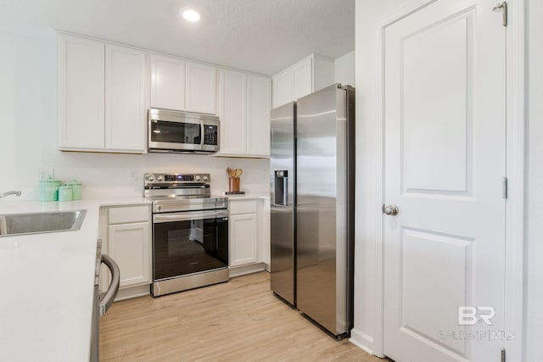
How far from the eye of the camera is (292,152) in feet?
7.71

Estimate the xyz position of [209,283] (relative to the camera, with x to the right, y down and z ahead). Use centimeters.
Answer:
(-64, 107, 292)

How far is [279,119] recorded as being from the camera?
2529 mm

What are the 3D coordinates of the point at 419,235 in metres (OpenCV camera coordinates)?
(0.83, 0.30, 1.58)

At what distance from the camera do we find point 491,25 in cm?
126

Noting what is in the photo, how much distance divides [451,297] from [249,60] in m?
2.84

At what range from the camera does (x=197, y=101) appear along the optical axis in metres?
3.12

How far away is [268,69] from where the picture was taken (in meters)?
3.39

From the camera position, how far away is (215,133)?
3.19 metres

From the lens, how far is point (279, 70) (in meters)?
3.45

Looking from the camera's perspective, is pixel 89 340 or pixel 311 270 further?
pixel 311 270

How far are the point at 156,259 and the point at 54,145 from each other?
151 cm

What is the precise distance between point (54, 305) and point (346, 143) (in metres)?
1.76

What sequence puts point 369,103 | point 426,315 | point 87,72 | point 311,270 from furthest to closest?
point 87,72 → point 311,270 → point 369,103 → point 426,315

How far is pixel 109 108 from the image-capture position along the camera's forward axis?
8.78ft

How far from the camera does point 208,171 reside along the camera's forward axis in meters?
3.51

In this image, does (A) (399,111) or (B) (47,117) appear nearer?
(A) (399,111)

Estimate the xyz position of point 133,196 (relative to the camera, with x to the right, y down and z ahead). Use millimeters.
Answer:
(-1504, 167, 3066)

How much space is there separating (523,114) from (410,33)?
75 centimetres

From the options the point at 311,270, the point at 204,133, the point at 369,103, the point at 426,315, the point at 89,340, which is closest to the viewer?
the point at 89,340

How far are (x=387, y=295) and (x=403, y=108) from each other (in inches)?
44.6

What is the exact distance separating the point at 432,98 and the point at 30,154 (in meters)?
3.35

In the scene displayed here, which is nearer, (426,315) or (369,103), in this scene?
(426,315)
